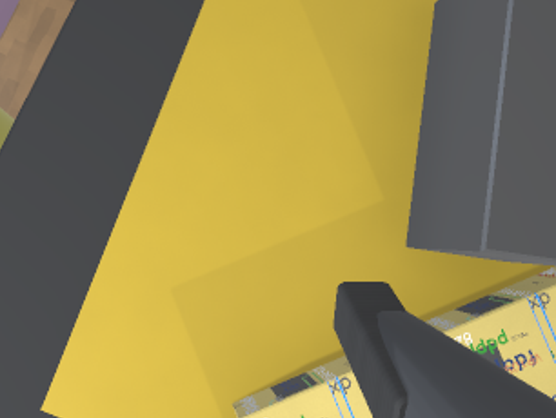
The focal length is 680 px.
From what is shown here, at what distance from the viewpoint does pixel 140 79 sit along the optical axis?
12.27 inches

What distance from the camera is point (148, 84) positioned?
0.312 metres

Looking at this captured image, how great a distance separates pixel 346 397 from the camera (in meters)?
0.296

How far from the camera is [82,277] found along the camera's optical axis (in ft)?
0.997

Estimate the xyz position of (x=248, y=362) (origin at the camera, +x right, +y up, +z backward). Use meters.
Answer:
(-0.014, -0.070, -0.316)

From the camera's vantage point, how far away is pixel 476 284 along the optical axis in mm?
337

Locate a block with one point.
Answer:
[527, 108]

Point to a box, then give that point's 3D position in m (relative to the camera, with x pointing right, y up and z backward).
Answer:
[531,333], at (0.105, -0.052, -0.311)

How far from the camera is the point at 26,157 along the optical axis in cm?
30.1

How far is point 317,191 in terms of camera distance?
1.066 ft

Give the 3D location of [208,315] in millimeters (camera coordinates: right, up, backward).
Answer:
(-32, -49, -314)

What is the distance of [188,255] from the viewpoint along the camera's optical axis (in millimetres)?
313
